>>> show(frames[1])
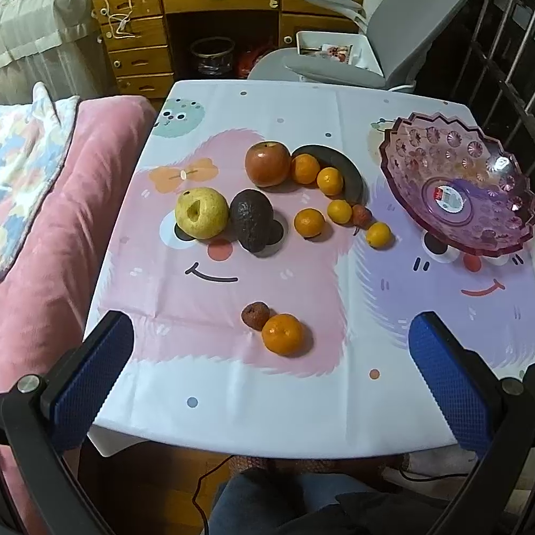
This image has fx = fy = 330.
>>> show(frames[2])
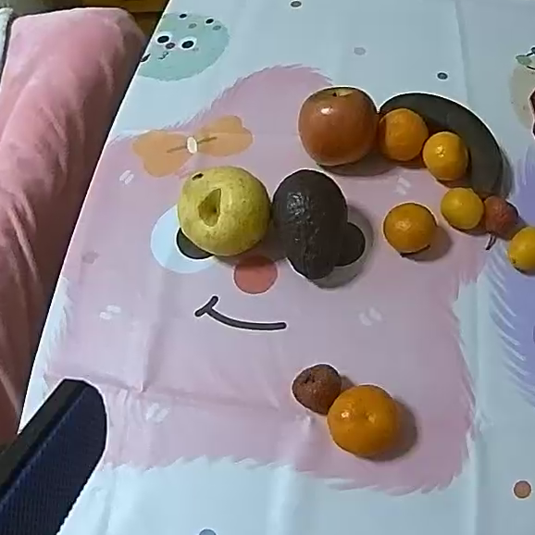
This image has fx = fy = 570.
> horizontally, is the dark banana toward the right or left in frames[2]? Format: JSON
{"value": "right"}
